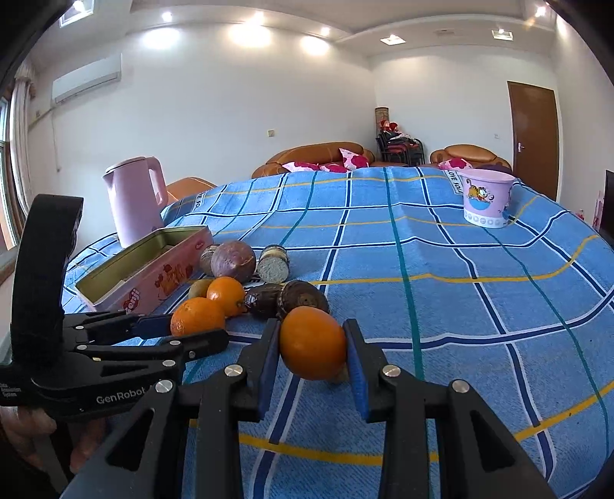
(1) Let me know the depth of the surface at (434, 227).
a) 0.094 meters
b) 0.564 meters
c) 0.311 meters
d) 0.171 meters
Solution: c
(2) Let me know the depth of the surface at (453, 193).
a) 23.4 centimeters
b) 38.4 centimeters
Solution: b
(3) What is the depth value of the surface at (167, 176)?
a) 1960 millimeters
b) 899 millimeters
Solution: a
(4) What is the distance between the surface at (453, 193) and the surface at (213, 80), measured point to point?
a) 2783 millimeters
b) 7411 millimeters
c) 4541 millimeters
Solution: a
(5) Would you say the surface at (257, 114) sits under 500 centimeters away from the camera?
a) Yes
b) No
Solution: a
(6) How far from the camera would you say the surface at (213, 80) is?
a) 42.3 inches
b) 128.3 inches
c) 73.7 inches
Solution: c
